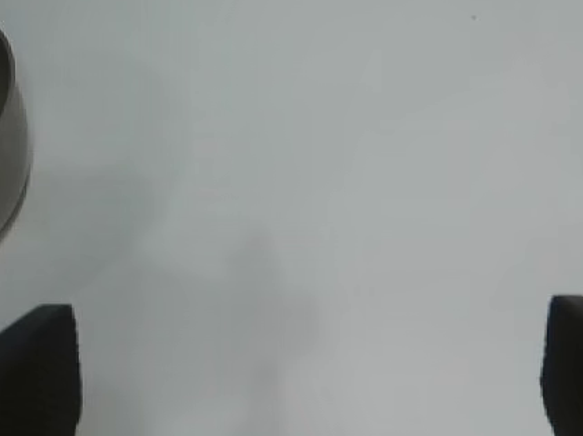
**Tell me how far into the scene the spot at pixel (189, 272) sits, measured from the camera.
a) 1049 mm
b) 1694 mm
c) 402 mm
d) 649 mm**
c)

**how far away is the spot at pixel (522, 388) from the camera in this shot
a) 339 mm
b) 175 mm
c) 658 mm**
a)

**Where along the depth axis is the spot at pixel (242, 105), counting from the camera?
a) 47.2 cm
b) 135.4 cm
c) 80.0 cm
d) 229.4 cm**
a)

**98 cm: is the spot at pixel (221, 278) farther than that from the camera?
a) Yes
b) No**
b)

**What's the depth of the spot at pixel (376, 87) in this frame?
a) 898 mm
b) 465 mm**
b)

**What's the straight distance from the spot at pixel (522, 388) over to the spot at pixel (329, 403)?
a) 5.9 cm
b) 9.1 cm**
b)

